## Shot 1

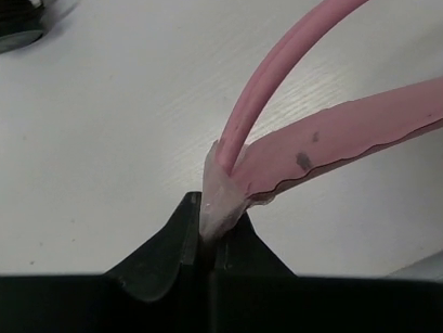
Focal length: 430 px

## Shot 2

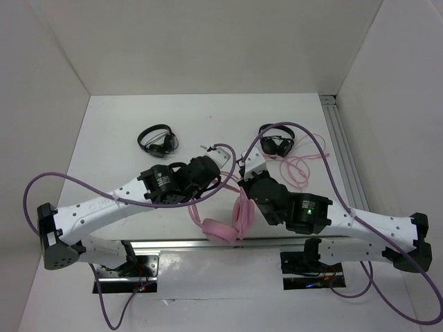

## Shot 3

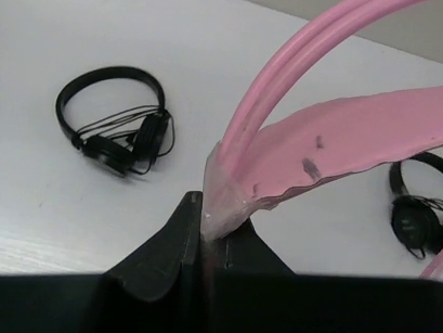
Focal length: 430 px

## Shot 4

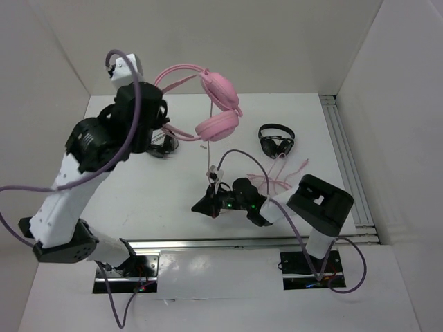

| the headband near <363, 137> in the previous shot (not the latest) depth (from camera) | 12 cm. |
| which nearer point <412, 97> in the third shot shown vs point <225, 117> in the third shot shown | Point <412, 97> in the third shot shown. |
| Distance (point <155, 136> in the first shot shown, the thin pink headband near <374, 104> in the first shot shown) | 28 cm. |
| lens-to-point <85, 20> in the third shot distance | 66 cm. |
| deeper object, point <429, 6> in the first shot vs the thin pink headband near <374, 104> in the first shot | Point <429, 6> in the first shot. |
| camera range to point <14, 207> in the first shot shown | 45 cm. |
